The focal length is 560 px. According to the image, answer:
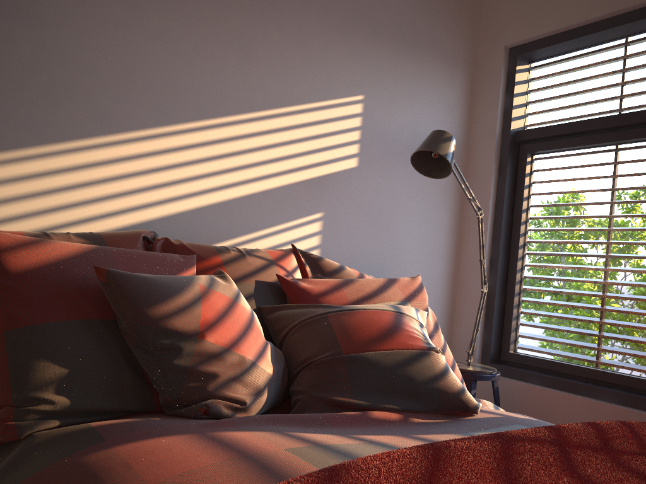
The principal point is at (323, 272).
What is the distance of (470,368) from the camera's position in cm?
286

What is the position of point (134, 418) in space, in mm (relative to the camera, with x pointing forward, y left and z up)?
(1390, 470, -364)

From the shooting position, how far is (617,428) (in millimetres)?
1336

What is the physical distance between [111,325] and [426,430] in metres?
0.91

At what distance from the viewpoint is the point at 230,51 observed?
2.46 m

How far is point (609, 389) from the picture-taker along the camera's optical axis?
2738 millimetres

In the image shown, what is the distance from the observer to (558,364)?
3.03m

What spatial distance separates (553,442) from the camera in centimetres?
115

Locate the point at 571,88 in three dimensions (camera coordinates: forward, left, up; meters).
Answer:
(3.13, -1.39, 1.03)

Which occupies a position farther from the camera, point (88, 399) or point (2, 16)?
point (2, 16)

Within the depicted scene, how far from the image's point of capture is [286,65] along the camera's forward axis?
8.65 ft

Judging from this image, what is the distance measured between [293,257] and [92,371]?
116 centimetres

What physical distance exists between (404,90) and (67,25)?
5.72 ft

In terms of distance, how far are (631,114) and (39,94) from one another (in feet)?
8.82

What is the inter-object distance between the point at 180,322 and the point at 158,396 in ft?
0.70

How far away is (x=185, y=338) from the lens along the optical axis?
151 centimetres

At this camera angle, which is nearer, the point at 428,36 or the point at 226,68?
the point at 226,68

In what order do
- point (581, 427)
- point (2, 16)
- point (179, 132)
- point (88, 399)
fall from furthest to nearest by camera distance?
point (179, 132)
point (2, 16)
point (88, 399)
point (581, 427)

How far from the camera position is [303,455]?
44.4 inches

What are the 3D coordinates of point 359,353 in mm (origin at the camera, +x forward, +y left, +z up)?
(1701, -110, -247)

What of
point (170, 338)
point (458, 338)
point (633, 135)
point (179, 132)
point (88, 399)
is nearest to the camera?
point (88, 399)

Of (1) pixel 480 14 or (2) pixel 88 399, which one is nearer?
(2) pixel 88 399

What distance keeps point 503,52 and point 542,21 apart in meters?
0.26
